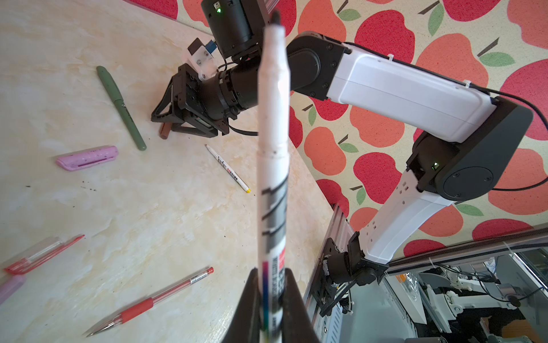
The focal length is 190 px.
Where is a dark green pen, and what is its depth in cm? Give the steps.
Pixel: (107, 80)
Edge pixels: (99, 66), (145, 149)
Size in the image = sqrt((145 - 99)**2 + (149 - 66)**2) = 95 px
Actual size ~ 14.0 cm
Depth = focal length * actual size / size in the image = 190 * 14.0 / 95 = 28.0 cm
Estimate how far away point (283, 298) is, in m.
0.07
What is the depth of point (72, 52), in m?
0.29
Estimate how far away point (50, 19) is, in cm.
28.4
